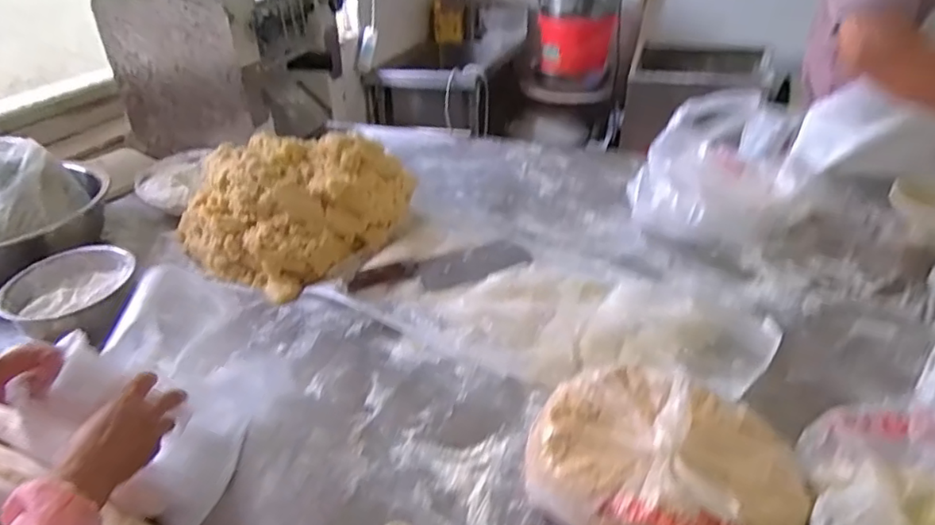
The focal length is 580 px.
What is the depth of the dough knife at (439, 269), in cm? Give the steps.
Opposite edges: (348, 290), (529, 252)
Actual size parallel to the image plane ≈ 28.3 cm
Size in pixels = √((529 - 348)² + (290 - 252)²) = 185 px
Depth = focal length · actual size / size in pixels = 580 · 28.3 / 185 = 88.7 cm
